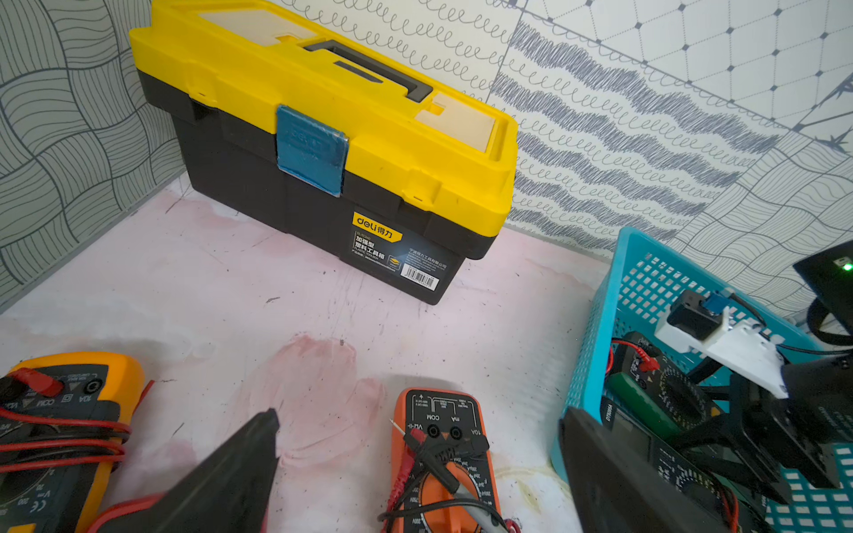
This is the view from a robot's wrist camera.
- Does pushing the gripper 180 millimeters ahead make its fingertips overshoot the orange multimeter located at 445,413?
- yes
- Is the end effector's horizontal position to the left of the orange multimeter?
- yes
- Relative to the toolbox located at 324,139, is the gripper on the left side?
- no
